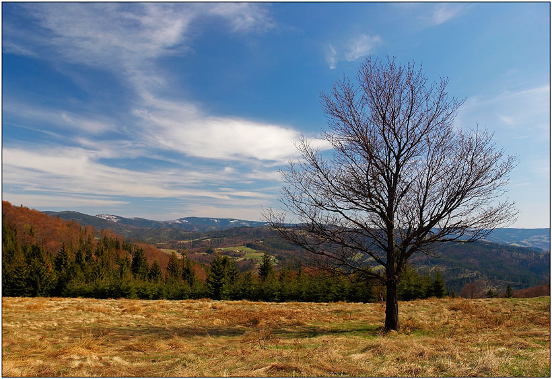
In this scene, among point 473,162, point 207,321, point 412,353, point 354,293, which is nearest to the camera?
point 412,353

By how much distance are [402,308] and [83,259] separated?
230ft

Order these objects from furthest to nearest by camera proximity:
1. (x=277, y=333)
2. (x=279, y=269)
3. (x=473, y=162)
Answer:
1. (x=279, y=269)
2. (x=277, y=333)
3. (x=473, y=162)

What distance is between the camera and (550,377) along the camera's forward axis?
451 centimetres

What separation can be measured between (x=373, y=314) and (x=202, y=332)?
904 centimetres

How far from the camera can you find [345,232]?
905cm

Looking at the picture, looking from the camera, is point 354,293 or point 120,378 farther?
point 354,293

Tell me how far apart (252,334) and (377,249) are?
200 inches

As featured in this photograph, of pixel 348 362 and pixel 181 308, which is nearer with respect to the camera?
pixel 348 362

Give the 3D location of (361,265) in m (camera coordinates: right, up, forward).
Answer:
(2.87, -2.58, 9.38)

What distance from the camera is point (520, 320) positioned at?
10852 millimetres

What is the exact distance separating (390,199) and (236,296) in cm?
3636

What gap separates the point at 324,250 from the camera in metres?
9.38

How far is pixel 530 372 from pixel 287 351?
4.47 m

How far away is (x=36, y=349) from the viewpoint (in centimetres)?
698

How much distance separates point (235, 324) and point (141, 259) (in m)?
65.3

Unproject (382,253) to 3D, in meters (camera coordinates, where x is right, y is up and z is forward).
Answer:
(3.68, -2.22, 9.59)

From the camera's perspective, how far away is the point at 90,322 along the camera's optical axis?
450 inches

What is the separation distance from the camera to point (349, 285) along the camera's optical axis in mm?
32719

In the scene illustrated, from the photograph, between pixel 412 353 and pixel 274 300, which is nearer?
pixel 412 353

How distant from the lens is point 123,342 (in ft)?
27.1

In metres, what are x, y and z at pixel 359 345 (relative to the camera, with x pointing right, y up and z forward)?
(2.18, -4.07, 7.23)

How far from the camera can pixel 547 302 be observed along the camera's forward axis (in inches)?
604
